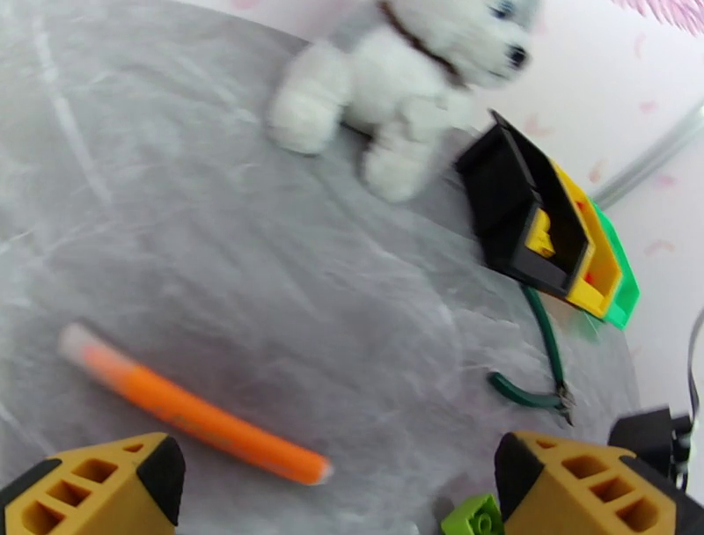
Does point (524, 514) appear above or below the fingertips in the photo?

Below.

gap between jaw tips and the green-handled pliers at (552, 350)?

31.0 cm.

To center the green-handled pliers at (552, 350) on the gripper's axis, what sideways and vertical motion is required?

Right by 20.9 cm, then down by 12.9 cm.

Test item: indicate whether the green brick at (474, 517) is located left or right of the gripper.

Right.

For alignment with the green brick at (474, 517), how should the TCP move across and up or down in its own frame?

Right by 7.4 cm, then down by 11.6 cm.

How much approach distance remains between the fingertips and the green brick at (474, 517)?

2.5 cm.

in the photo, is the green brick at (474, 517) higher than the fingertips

No.

